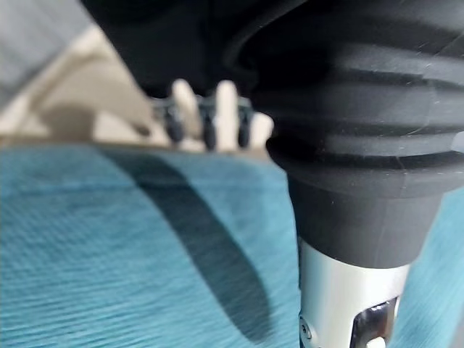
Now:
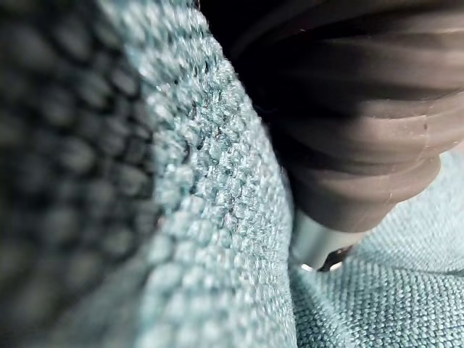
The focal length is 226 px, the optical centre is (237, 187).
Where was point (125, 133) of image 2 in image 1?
moved
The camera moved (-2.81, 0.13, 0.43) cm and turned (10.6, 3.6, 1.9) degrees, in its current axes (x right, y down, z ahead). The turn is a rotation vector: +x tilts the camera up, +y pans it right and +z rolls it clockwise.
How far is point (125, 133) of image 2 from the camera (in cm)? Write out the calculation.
In image 1: it moved, so can't triangulate
Depth by eye ≈ 4.1 cm
